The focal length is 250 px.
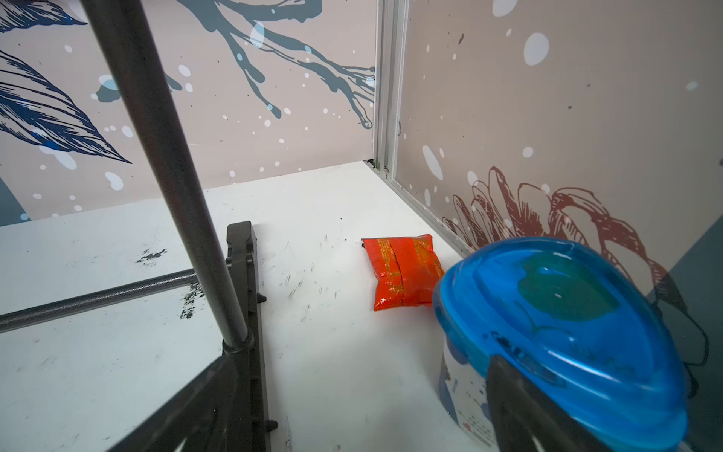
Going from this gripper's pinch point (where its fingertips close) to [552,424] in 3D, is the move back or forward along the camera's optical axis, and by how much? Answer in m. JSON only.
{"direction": "back", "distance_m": 0.031}

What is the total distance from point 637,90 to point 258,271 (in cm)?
34.4

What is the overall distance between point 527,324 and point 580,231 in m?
0.167

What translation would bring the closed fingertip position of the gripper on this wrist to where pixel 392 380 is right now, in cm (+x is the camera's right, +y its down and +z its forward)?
(2.5, 6.2, 9.9)

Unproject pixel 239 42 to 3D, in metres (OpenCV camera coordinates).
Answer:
(-0.176, -0.249, 0.373)

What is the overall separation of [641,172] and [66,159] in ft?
2.120

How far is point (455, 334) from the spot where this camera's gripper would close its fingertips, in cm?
5.4

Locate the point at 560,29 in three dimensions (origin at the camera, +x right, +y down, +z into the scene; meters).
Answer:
(0.161, -0.145, 0.202)

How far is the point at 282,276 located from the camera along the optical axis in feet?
0.894

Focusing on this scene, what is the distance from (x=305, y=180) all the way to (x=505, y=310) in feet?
1.231

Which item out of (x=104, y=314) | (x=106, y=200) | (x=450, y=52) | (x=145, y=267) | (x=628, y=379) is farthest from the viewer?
(x=106, y=200)

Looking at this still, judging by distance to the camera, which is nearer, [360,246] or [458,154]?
[360,246]

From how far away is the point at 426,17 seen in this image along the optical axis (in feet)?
1.149

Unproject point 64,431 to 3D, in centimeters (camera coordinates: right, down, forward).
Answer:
(-19.7, 13.0, 16.9)

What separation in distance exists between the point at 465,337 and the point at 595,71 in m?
0.212

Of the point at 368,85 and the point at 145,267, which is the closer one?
the point at 145,267

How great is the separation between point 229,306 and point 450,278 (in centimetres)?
13.8

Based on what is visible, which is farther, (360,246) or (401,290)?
(360,246)

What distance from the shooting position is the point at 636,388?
0.097m

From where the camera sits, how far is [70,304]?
0.791 ft

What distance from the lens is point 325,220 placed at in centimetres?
35.4

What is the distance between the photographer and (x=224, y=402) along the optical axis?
0.089m

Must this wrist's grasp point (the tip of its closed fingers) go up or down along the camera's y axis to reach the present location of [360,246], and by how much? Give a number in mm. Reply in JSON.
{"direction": "up", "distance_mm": 24}

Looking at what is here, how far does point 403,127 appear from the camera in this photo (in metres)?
0.471

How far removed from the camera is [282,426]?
0.171 m

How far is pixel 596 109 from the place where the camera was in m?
0.194

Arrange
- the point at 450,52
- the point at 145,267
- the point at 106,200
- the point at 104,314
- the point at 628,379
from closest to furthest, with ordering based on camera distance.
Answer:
the point at 628,379
the point at 104,314
the point at 145,267
the point at 450,52
the point at 106,200
